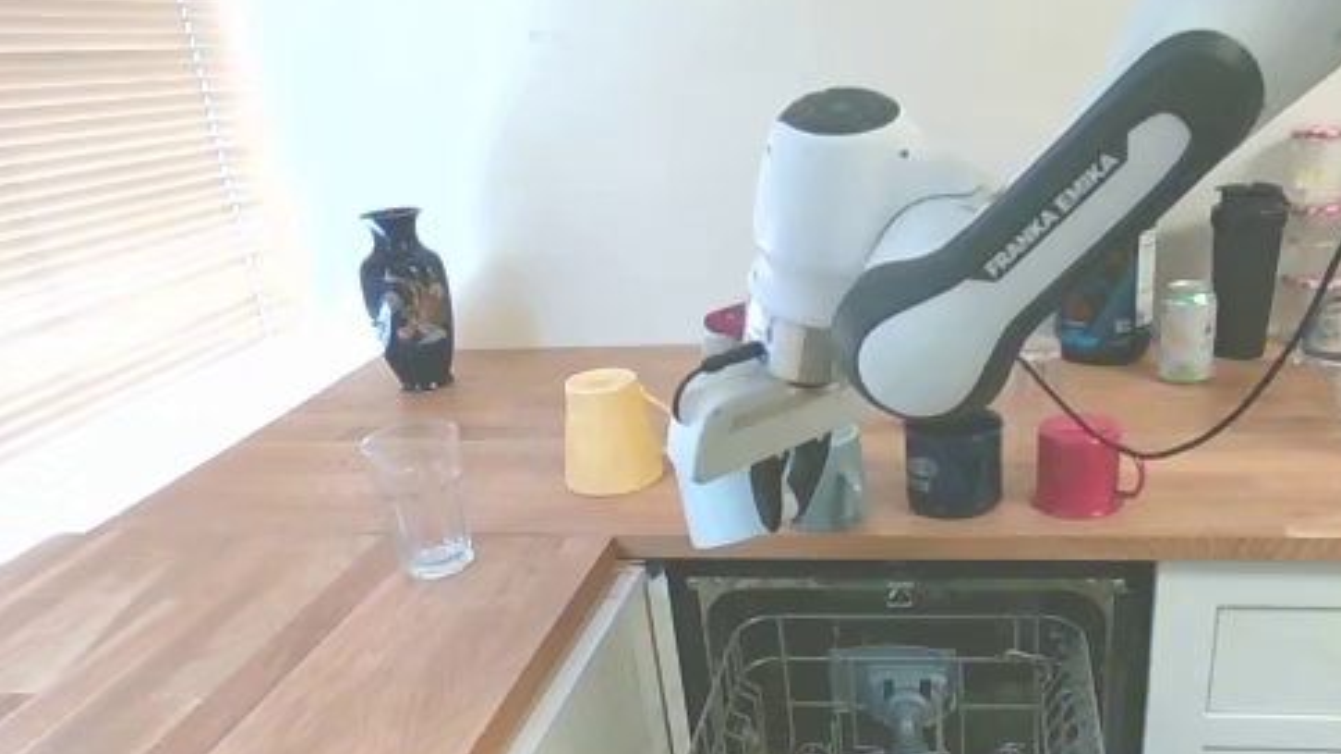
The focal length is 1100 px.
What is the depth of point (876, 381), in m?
0.605
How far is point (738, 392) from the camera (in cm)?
72.7
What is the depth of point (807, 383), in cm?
75.2
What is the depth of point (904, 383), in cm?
59.8
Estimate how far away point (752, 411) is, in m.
0.752
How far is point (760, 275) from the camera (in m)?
0.711
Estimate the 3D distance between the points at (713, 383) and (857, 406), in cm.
13.8
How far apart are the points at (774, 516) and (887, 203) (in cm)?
29.3
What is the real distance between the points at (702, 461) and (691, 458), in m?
0.008
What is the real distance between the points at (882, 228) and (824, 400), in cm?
16.0
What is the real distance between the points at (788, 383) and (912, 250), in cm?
17.2
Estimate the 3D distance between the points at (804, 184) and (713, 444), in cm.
19.1
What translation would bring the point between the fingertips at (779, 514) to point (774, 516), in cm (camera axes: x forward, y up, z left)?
-2.5, -0.1, 0.4
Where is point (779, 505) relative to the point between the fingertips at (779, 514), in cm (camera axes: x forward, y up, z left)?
-3.0, 0.8, 0.0
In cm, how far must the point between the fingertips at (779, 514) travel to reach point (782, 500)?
3.5
